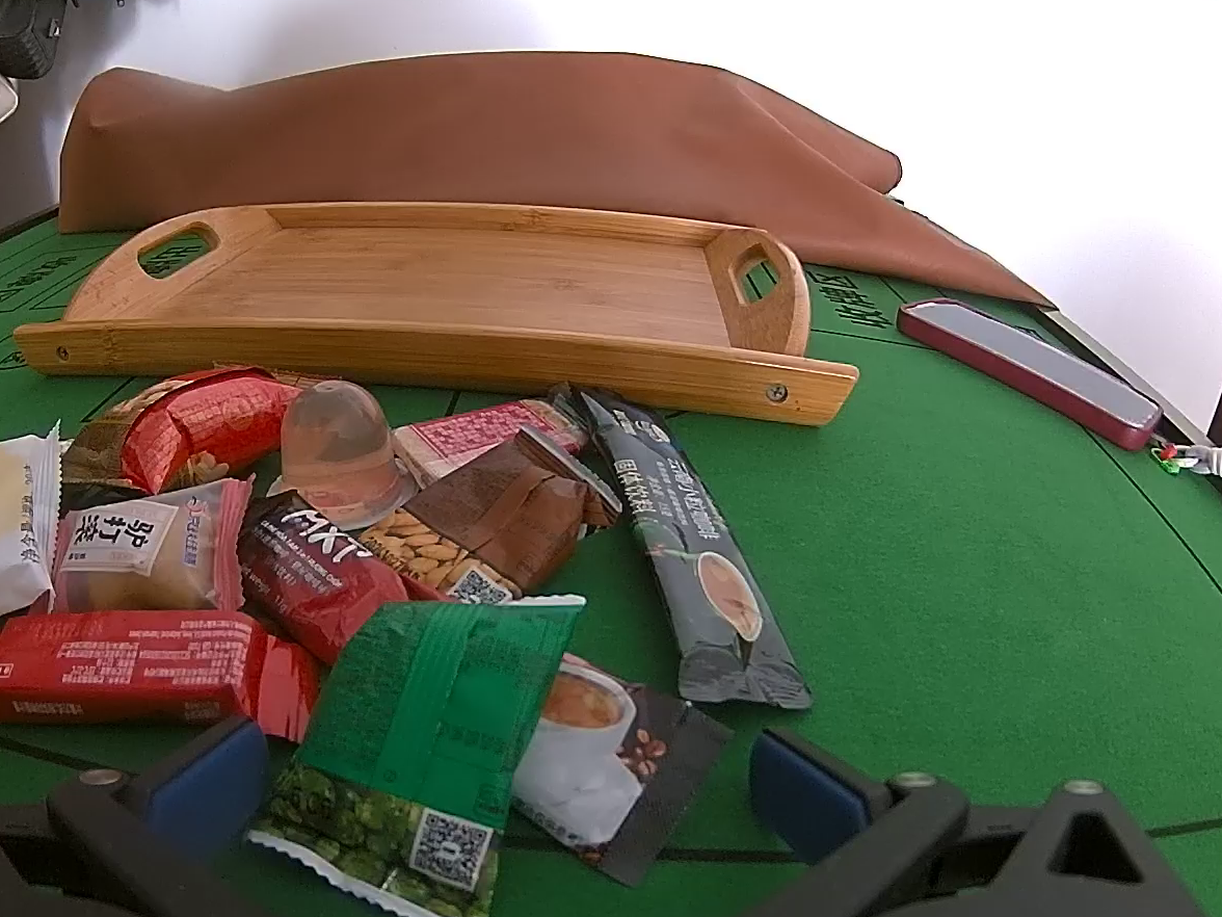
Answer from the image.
In a photo editor, should I drag the long red packet at <67, 665> left or right to bring it horizontally closer to the green snack packet at <391, 796>?
Answer:
right
Which one, the green snack packet at <391, 796> or the long red packet at <67, 665>, is not the rightmost of the two?
Answer:
the long red packet
